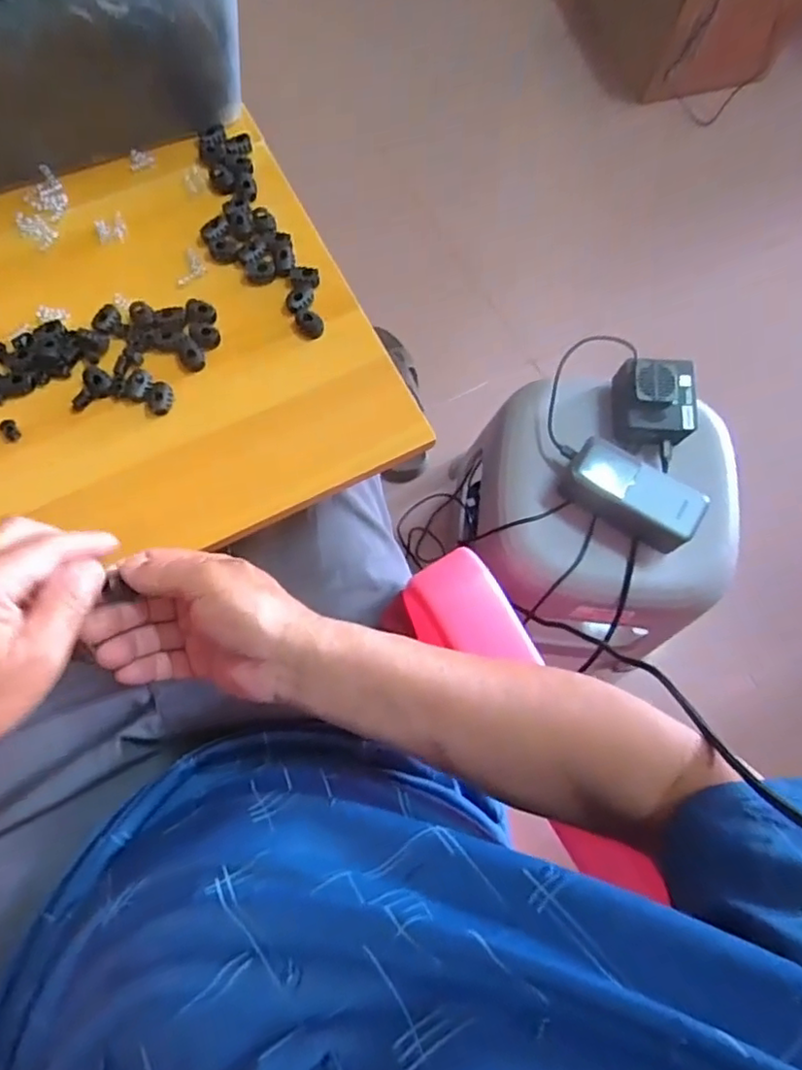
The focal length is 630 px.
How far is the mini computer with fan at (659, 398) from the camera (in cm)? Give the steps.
Endpoints: (653, 358), (653, 446)
True size ≈ 9.1 cm
Size in pixels = 446 − 358 = 88 px
Depth = focal length × true size / size in pixels = 630 × 9.1 / 88 = 65.1 cm
